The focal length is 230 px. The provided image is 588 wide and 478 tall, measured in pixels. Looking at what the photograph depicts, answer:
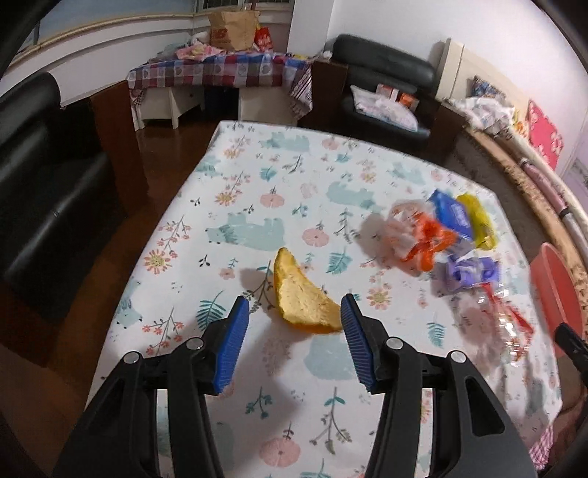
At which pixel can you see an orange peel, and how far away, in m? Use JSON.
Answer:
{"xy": [303, 301], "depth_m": 0.141}

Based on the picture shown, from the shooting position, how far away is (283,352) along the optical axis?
130 mm

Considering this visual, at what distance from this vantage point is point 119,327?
0.109 m

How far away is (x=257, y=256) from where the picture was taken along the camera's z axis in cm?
17.4

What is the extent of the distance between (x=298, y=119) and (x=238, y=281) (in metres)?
1.224

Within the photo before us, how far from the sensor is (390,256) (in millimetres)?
193

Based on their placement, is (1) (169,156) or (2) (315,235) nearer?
(2) (315,235)

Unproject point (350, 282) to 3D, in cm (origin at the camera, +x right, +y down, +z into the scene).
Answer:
(4.3, 3.1, 17.0)

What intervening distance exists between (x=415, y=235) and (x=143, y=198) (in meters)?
0.998

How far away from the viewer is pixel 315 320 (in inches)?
5.27

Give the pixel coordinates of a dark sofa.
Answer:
[40, 176]

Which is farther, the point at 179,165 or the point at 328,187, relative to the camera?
the point at 179,165

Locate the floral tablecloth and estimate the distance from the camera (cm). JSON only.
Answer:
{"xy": [257, 205], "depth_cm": 20.8}

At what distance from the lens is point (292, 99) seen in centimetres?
104.3

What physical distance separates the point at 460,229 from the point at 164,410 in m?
0.297

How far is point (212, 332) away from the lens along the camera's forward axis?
8.4cm

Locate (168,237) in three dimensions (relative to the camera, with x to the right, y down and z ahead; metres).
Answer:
(-0.102, -0.004, 0.162)

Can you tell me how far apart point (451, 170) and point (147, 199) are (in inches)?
63.76

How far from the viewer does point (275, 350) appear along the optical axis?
13.0cm
